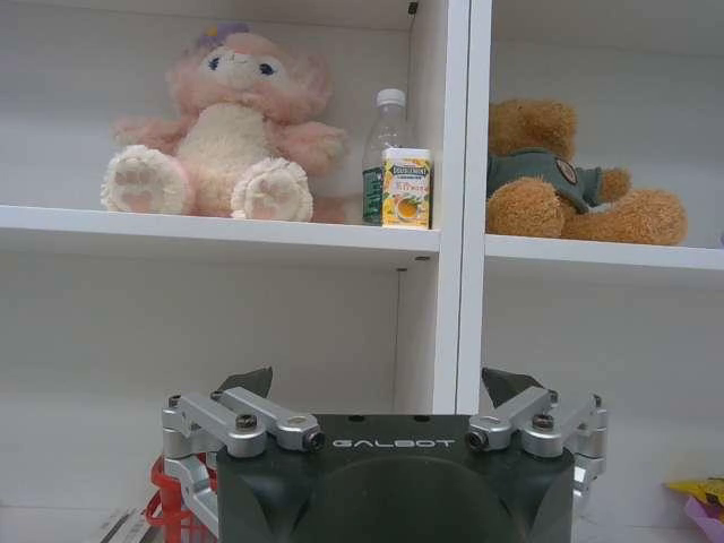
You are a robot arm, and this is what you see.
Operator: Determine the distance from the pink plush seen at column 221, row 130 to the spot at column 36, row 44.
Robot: 35.5 centimetres.
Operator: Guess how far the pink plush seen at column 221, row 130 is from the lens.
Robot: 47.0 centimetres.
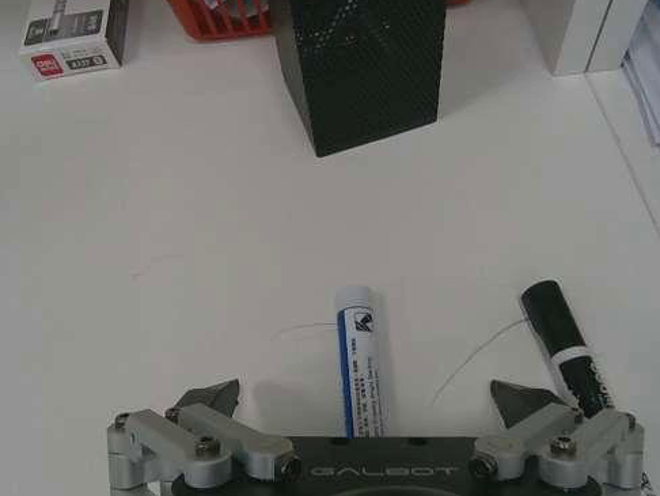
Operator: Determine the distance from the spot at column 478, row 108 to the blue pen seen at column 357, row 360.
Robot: 17.1 centimetres.
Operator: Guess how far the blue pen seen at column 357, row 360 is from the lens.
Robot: 21.3 centimetres.
